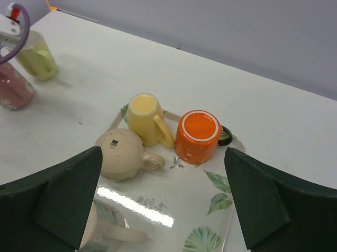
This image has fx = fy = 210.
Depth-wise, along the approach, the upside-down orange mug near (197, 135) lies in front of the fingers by 15 cm.
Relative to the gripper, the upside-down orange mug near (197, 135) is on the right.
